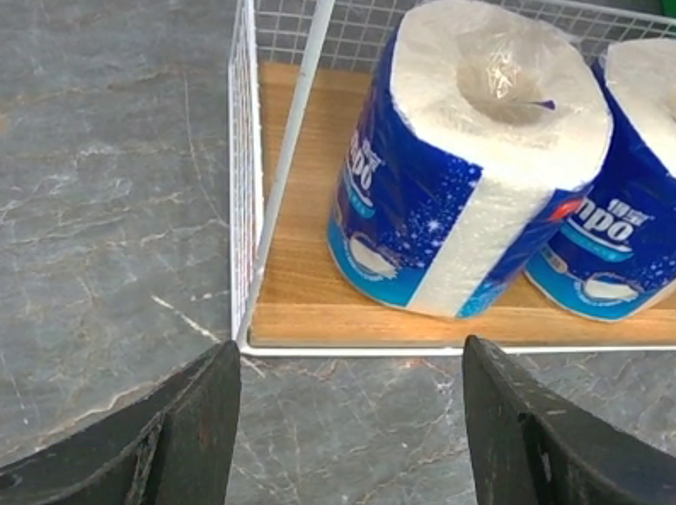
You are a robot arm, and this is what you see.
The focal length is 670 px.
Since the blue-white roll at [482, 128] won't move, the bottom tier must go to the right in the image to meet it.
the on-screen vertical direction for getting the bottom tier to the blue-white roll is up
